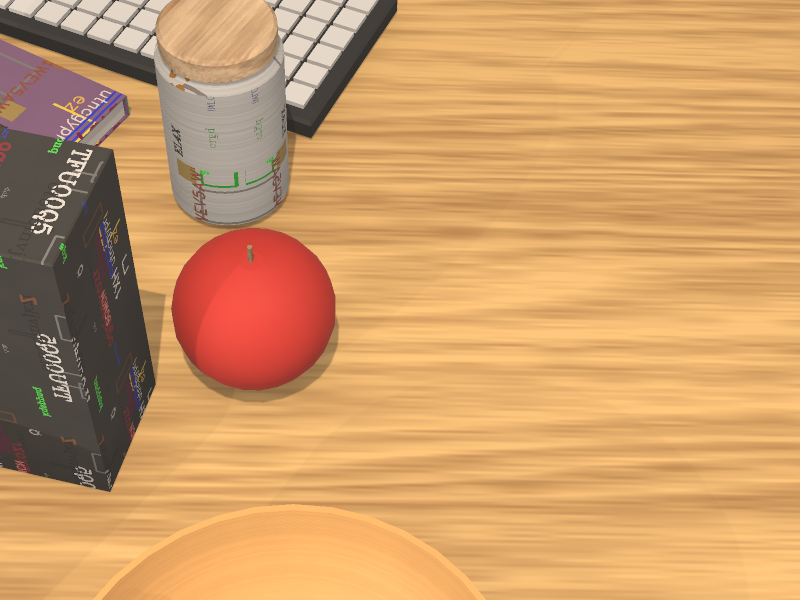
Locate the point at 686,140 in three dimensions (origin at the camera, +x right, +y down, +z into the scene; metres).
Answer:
(0.175, -0.097, 0.824)

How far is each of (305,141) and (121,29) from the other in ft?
0.469

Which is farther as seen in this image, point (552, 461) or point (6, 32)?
point (6, 32)

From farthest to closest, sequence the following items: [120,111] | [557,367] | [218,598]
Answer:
[120,111]
[557,367]
[218,598]

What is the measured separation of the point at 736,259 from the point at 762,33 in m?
0.202

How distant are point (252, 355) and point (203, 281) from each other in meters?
0.043

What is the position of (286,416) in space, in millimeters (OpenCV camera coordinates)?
(-58, 59, 689)

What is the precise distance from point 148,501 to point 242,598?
7.9 cm

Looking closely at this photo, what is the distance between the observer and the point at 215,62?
67.0cm

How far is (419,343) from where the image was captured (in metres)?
0.721

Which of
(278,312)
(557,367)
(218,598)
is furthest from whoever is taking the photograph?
(557,367)

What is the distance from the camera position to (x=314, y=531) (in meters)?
0.607

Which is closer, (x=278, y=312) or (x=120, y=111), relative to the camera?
(x=278, y=312)

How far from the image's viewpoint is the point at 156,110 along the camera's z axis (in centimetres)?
82.3

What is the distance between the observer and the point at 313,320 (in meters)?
0.658

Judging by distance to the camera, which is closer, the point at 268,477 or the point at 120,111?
the point at 268,477

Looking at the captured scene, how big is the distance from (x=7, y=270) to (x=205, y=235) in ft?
0.776

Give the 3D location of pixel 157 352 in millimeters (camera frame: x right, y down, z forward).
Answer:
(-128, 28, 711)

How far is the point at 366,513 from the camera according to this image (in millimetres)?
656

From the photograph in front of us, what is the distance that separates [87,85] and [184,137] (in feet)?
0.425

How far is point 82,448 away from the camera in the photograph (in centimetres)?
62.9

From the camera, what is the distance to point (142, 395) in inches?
26.68

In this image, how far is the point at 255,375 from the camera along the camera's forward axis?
658 millimetres
